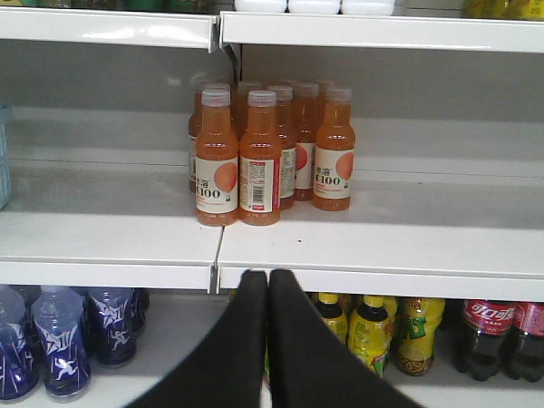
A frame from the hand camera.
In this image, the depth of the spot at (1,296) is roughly 67.0 cm.
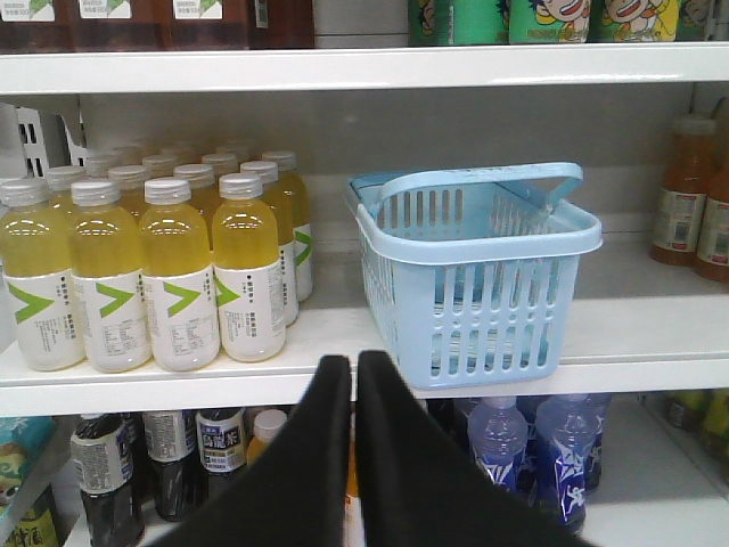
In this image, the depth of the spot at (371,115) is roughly 81.6 cm.
